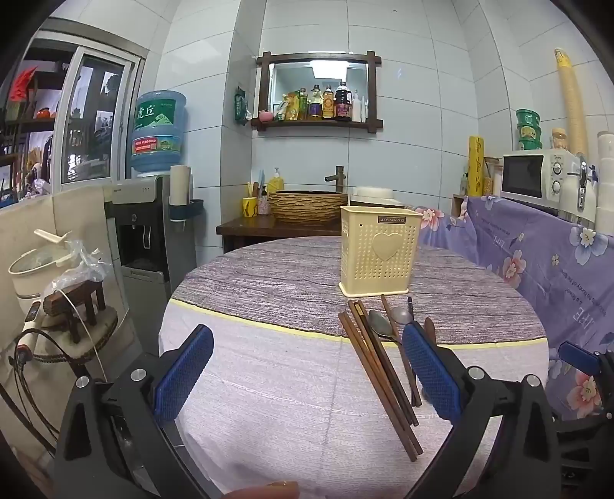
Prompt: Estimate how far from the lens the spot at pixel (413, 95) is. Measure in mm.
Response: approximately 1095mm

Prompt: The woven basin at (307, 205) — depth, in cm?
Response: approximately 97.5cm

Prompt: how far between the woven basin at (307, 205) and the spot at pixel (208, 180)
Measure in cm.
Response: approximately 49.7cm

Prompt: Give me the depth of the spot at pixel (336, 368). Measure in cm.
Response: approximately 24.8cm

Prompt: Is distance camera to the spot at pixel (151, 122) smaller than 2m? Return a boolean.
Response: true

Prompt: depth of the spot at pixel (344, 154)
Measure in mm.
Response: approximately 1280mm

